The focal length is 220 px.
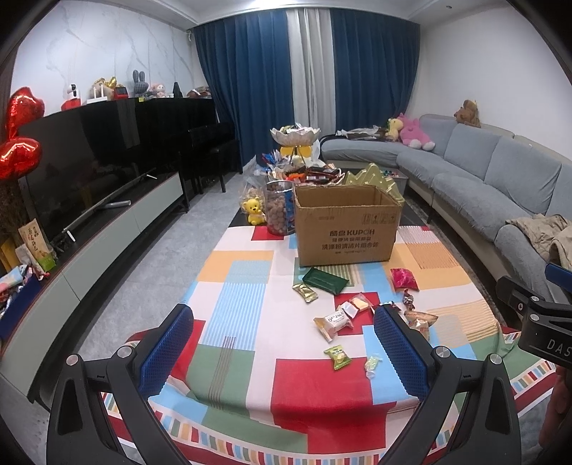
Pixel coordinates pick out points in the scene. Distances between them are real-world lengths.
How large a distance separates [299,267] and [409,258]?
0.300 meters

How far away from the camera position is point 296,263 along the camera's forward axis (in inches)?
21.14

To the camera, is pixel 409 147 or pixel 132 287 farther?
pixel 409 147

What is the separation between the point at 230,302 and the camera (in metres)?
0.440

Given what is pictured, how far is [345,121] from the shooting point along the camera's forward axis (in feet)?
8.090

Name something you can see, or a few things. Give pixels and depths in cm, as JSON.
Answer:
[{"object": "dark green pack", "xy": [324, 280], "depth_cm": 46.4}, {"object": "bowl stand", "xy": [295, 134], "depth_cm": 71.4}, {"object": "TV cabinet", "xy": [107, 229], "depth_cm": 93.8}, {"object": "open cardboard box", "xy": [346, 225], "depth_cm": 45.4}, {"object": "green candy", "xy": [338, 356], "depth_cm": 30.8}, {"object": "colourful tablecloth", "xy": [243, 286], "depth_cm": 48.2}]

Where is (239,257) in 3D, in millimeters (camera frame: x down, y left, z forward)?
(38, 117, 572)

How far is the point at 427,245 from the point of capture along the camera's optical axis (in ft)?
1.812

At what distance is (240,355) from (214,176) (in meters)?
2.566

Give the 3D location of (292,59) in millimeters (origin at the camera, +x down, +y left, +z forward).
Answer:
(-2275, -116, 2022)

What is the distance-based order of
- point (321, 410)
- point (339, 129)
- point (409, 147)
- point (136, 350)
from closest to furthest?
point (136, 350) → point (321, 410) → point (409, 147) → point (339, 129)

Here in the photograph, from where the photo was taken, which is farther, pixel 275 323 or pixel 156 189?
pixel 156 189

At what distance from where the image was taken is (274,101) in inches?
92.25

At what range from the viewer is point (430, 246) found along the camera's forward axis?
550mm

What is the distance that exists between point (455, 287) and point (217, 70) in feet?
10.420

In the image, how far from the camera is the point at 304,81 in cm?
218.0

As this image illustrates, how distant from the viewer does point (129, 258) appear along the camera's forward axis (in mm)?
1234

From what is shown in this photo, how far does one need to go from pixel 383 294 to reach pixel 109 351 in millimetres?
1143
